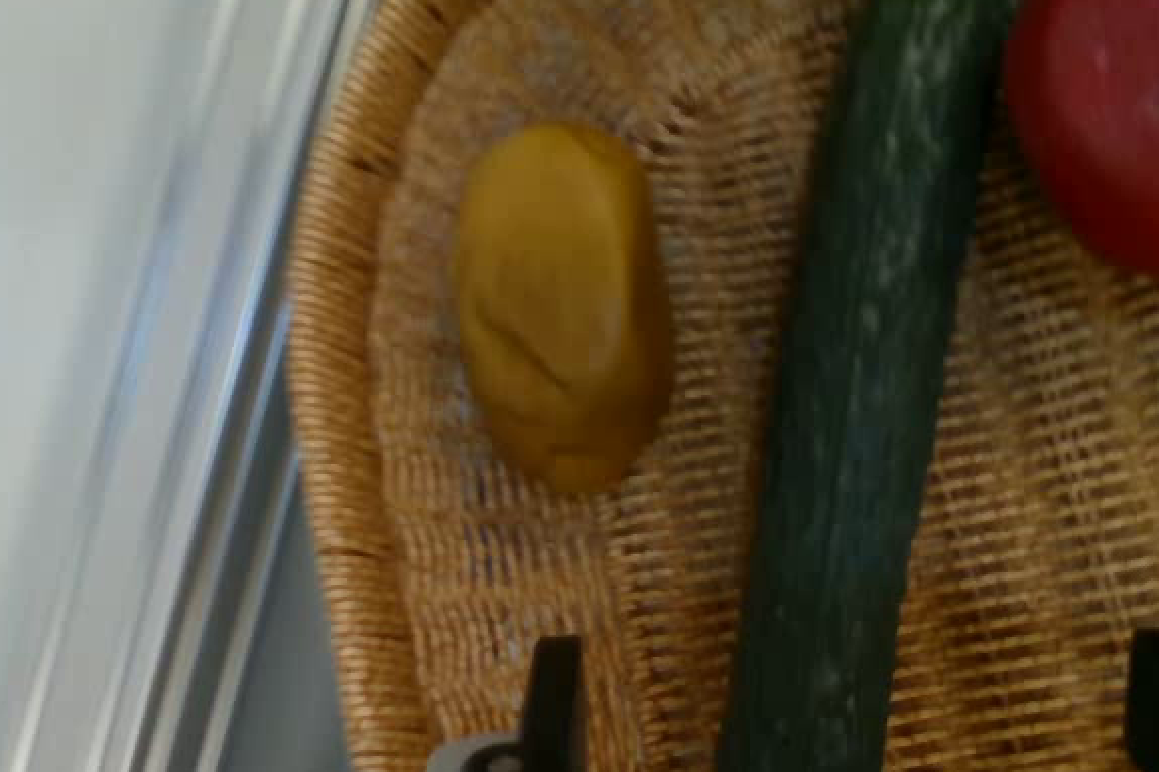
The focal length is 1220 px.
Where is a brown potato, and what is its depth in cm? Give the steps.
Location: (563, 301)
Endpoints: (535, 125), (588, 494)
Size in the image = √((588 − 535)² + (494 − 125)²) = 373 px
Real size ≈ 9.1 cm
Depth = focal length × real size / size in the image = 1220 × 9.1 / 373 = 29.8 cm
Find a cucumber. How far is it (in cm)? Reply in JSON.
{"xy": [863, 422], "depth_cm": 26.9}
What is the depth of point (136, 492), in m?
0.426
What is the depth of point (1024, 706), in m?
0.287
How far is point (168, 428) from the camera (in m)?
0.425
